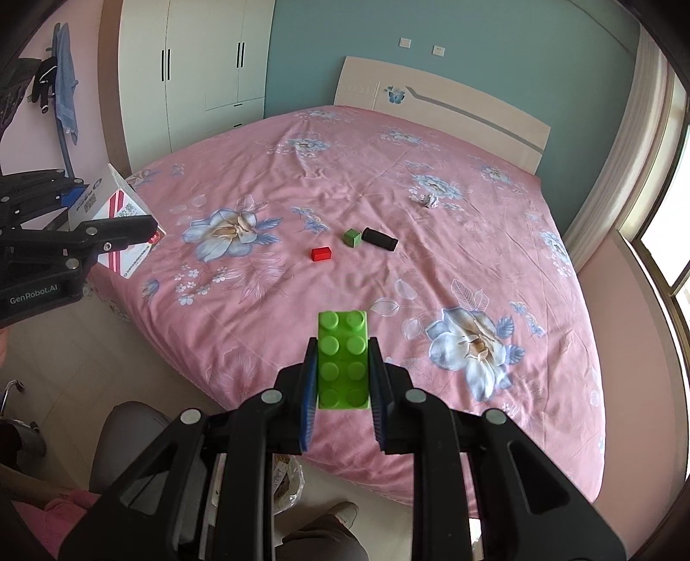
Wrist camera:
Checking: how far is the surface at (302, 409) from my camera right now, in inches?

2.9 in

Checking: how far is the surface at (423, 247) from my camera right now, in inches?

25.7 in

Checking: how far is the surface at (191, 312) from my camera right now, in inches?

16.7 in

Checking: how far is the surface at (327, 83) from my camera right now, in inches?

75.6 in

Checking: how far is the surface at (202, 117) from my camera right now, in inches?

68.2 in

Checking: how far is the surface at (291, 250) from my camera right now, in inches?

22.7 in

